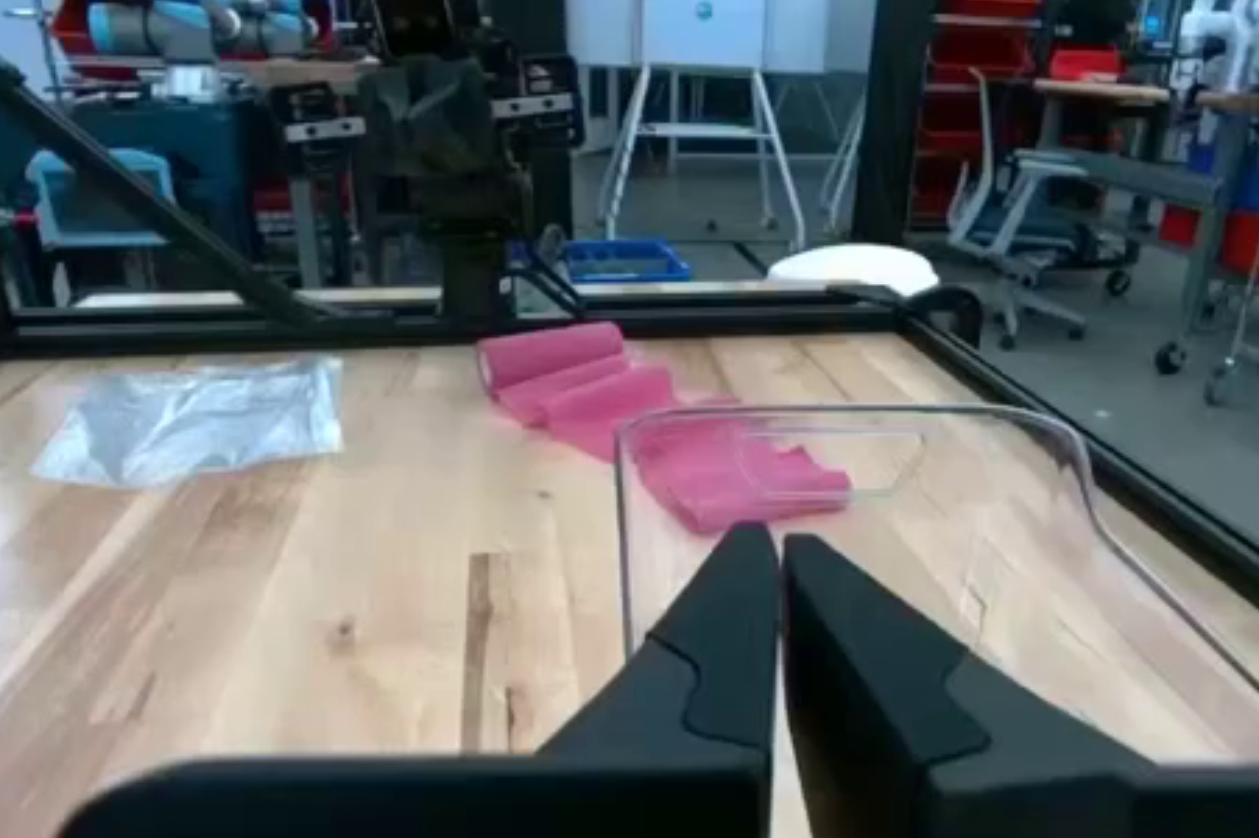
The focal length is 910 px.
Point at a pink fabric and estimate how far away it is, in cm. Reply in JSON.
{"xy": [517, 356], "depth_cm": 62.7}
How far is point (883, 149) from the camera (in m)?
4.26
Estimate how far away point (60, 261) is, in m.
2.31
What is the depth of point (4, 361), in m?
0.66
